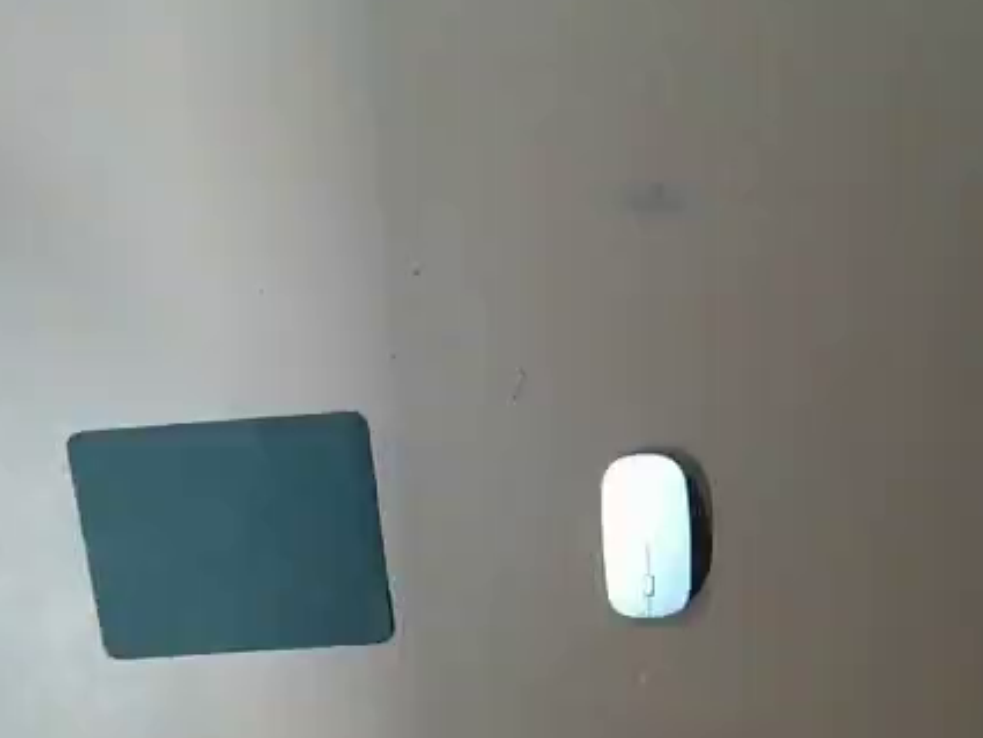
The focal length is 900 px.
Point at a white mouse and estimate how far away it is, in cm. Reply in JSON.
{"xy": [644, 489], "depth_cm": 59.1}
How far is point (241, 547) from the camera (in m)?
0.62
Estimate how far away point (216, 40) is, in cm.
55.4
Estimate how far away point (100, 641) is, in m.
0.63
